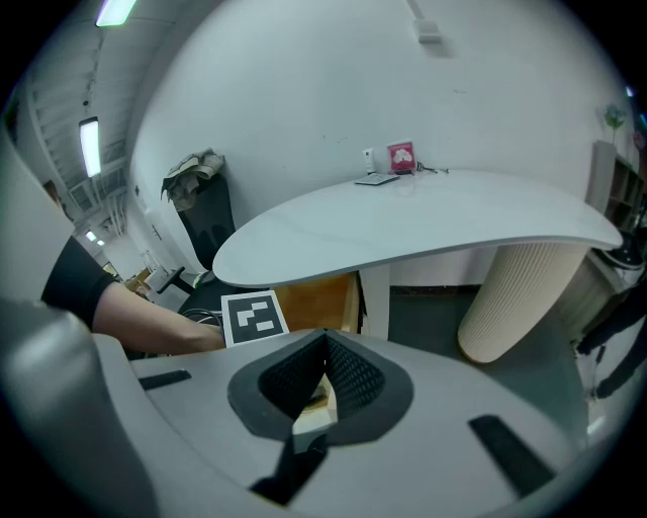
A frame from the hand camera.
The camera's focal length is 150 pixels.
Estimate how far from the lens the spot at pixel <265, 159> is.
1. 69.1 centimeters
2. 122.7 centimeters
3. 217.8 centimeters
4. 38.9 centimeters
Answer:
1
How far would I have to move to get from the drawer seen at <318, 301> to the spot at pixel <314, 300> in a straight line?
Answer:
1.3 centimeters
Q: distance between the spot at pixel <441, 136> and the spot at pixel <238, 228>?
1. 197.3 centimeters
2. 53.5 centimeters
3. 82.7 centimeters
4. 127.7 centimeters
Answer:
4
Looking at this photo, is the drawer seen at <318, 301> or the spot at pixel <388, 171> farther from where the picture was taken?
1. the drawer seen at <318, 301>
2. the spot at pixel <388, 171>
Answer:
2
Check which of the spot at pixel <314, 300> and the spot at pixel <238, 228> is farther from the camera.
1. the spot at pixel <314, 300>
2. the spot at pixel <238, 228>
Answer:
2
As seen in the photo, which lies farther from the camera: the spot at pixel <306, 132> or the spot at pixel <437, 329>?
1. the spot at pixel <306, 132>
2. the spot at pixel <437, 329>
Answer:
2
